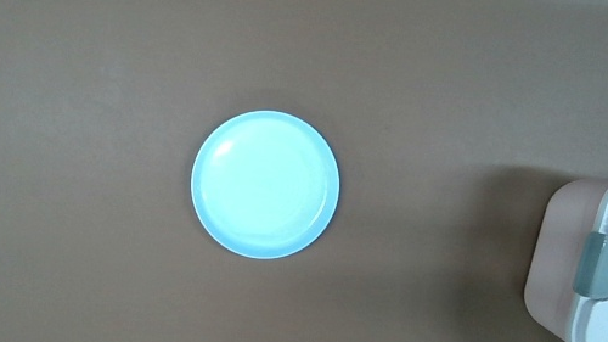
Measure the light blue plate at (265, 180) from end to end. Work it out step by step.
Physical size: about 18.6 cm
Edges: (265, 111), (265, 258)
Apparent size = 258 - 111 = 147 px
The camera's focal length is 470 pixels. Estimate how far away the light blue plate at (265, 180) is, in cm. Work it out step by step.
Distance = focal length * physical size / apparent size = 470 * 18.6 / 147 = 59.5 cm
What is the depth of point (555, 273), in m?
0.546
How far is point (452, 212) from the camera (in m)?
0.614
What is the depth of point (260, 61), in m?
0.595
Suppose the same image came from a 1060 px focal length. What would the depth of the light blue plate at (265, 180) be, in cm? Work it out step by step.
Distance = focal length * physical size / apparent size = 1060 * 18.6 / 147 = 134.1 cm
